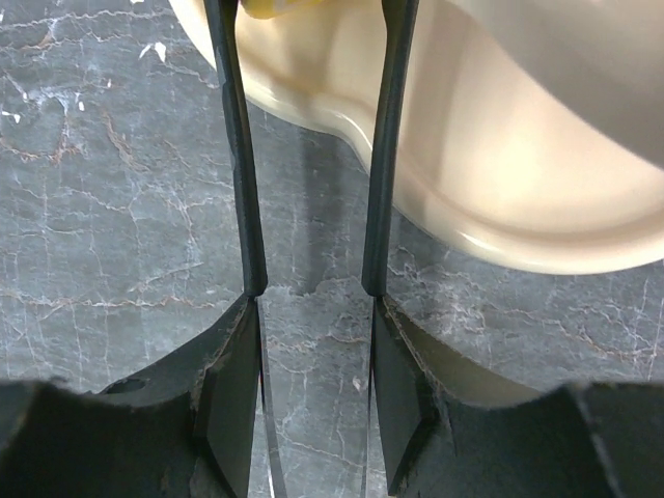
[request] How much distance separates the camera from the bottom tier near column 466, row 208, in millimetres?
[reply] Approximately 166 millimetres.
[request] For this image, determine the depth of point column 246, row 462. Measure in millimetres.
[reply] Approximately 105 millimetres.
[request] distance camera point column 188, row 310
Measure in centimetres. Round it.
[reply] Approximately 19 centimetres.
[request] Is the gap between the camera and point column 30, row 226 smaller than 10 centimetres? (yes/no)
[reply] No.
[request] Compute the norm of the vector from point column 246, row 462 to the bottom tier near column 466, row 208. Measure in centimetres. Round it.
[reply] Approximately 11 centimetres.
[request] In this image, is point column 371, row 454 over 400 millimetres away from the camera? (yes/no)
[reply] No.
